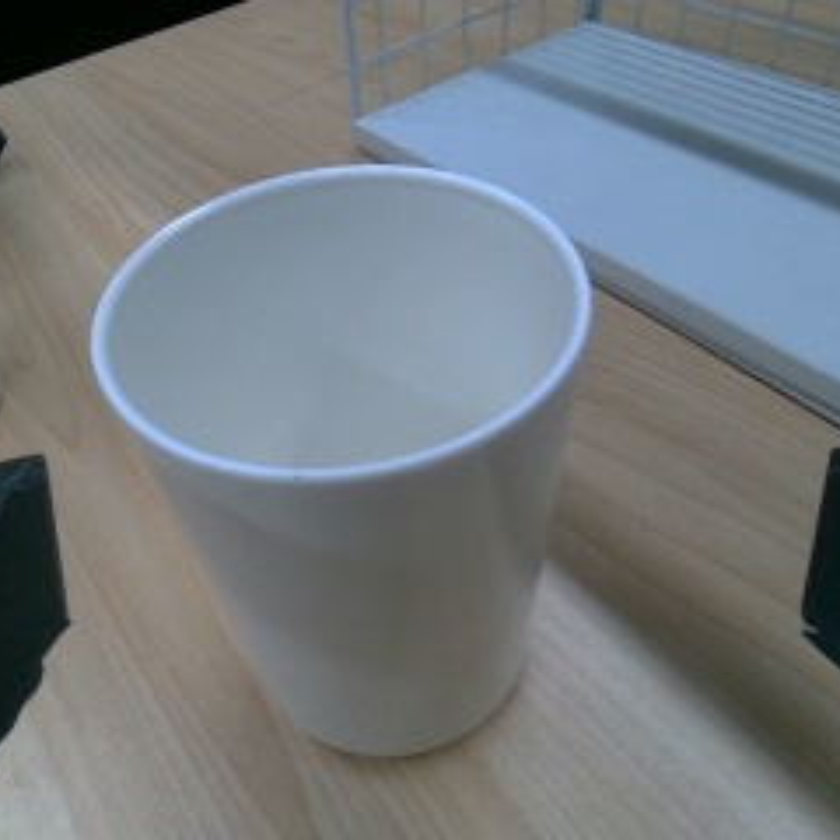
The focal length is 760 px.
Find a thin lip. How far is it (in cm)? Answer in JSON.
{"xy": [201, 460], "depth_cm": 9.3}
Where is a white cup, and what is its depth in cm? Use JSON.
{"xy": [344, 320], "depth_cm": 15.3}
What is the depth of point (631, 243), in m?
0.26
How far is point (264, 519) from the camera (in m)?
0.10
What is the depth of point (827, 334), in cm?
21.9
